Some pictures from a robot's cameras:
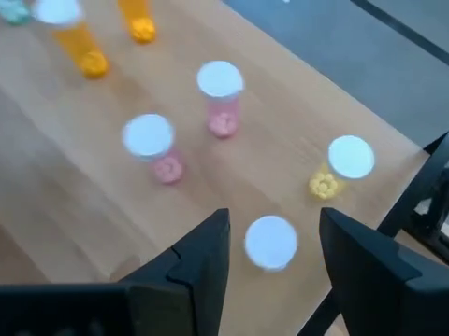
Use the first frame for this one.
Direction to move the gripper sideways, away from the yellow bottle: right.
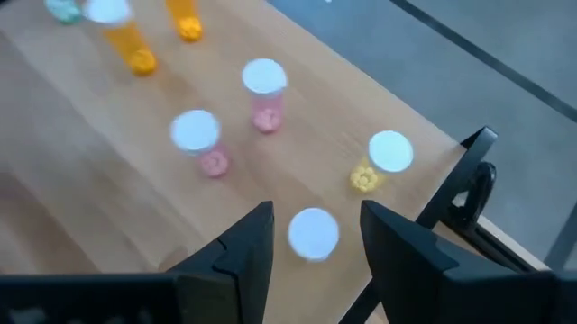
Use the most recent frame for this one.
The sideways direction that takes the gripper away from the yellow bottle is right.
